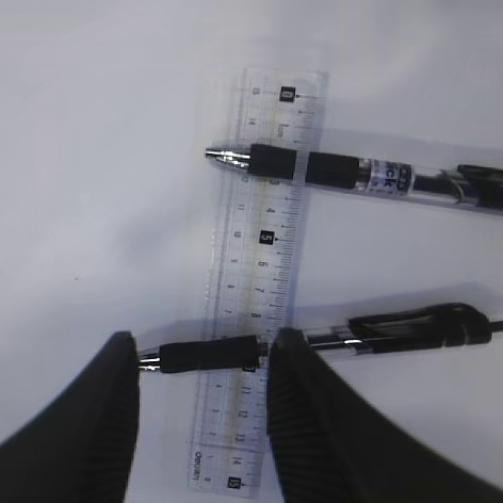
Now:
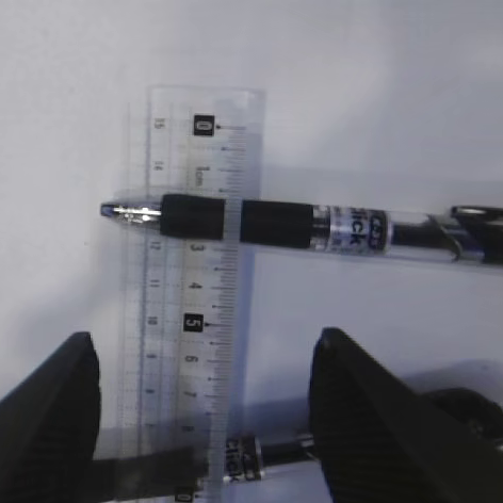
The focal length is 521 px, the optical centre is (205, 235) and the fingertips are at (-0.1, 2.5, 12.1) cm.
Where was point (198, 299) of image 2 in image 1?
[272, 220]
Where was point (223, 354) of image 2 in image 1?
[286, 262]
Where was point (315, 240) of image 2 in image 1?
[359, 183]
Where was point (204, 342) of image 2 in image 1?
[273, 252]
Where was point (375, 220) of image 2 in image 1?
[403, 169]
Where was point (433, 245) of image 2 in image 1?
[443, 191]
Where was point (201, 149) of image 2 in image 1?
[284, 111]
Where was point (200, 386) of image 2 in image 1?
[268, 284]
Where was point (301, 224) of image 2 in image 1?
[349, 170]
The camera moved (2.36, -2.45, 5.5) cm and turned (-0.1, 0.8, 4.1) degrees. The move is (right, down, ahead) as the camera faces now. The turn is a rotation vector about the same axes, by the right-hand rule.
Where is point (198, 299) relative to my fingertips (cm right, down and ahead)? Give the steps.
Same point in image 1: (272, 220)
Lens distortion: small
With the camera's turn undone = (272, 220) rotated by (0.1, -0.8, -4.1) degrees = (263, 215)
Disparity in y = 215 - 299 = -84 px
Pixels from centre = 215 - 235 = -20 px
Depth = (focal length × move down - pixels from centre × move ahead) / disparity = (521 × (-2.45) - (-20) × 5.5) / (-84) = (-1276.45 - (-110)) / (-84) = -1166.45 / (-84) = 13.9 cm
Right of the camera = (x - centre x) × depth / focal length = (198 - 205) × 13.9 / 521 = -0.2 cm
Down from the camera = (y - centre y) × depth / focal length = (299 - 235) × 13.9 / 521 = 1.7 cm
From the fingertips = (right, down, depth) - fingertips = (-0.2, 1.7, 13.9) - (-0.1, 2.5, 12.1) = (-0.1, -0.8, 1.8) cm
Would closing now pinch that exact spot? no
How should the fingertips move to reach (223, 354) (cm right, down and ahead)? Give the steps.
Same point in image 1: (286, 262)
Lens distortion: small
With the camera's turn undone = (286, 262) rotated by (0.1, -0.8, -4.1) degrees = (280, 255)
Disparity in y = 255 - 354 = -99 px
Pixels from centre = 255 - 235 = 20 px
Depth = (focal length × move down - pixels from centre × move ahead) / disparity = (521 × (-2.45) - 20 × 5.5) / (-99) = (-1276.45 - 110) / (-99) = -1386.45 / (-99) = 14.0 cm
Right of the camera = (x - centre x) × depth / focal length = (223 - 205) × 14.0 / 521 = 0.5 cm
Down from the camera = (y - centre y) × depth / focal length = (354 - 235) × 14.0 / 521 = 3.2 cm
From the fingertips = (right, down, depth) - fingertips = (0.5, 3.2, 14.0) - (-0.1, 2.5, 12.1) = (0.6, 0.7, 1.9) cm
Would closing now pinch that exact spot? maybe
